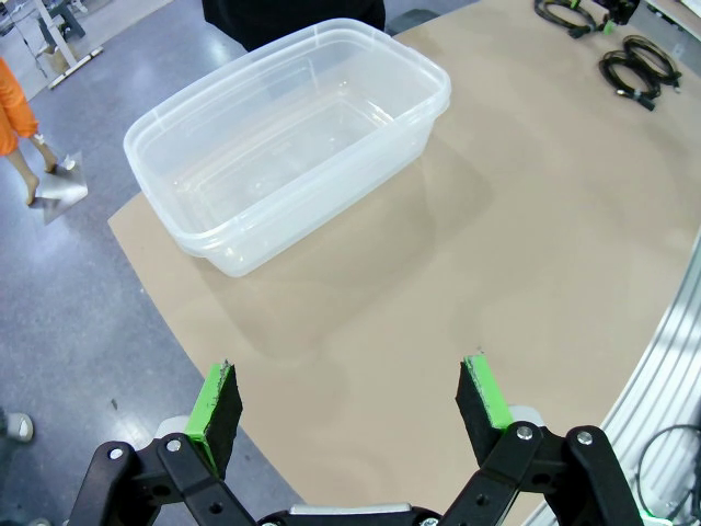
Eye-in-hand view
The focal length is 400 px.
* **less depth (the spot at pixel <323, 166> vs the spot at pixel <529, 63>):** The spot at pixel <323, 166>
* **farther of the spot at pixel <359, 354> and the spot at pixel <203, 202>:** The spot at pixel <203, 202>
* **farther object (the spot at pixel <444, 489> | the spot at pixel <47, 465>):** The spot at pixel <47, 465>
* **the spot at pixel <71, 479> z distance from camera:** 109.0 cm
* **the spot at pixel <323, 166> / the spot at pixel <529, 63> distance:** 49.8 cm
